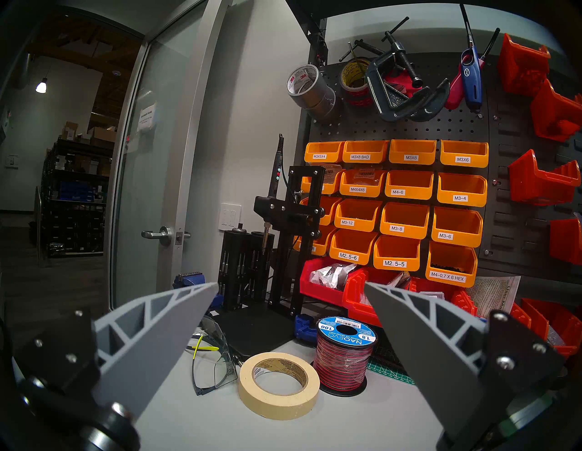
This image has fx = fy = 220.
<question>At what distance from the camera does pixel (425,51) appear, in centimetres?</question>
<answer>approx. 54.3 cm</answer>
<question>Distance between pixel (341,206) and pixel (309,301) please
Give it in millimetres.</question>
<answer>approx. 256 mm</answer>
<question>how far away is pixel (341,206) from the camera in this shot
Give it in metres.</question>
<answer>approx. 0.519 m</answer>
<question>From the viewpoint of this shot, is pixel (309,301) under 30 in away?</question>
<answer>yes</answer>
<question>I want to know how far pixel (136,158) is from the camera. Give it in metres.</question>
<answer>approx. 1.270 m</answer>
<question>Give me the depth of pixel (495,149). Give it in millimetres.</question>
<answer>approx. 404 mm</answer>
